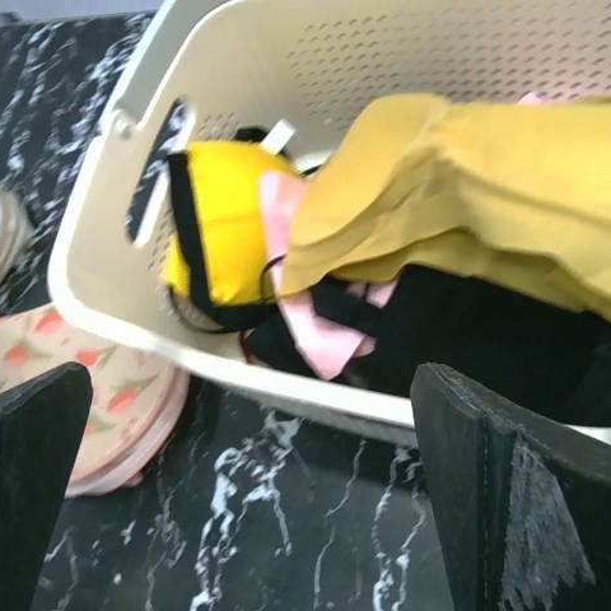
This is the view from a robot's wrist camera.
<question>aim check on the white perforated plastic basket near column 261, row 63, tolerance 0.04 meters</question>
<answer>No.</answer>
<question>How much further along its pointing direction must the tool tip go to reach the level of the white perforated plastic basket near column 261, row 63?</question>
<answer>0.320 meters.</answer>
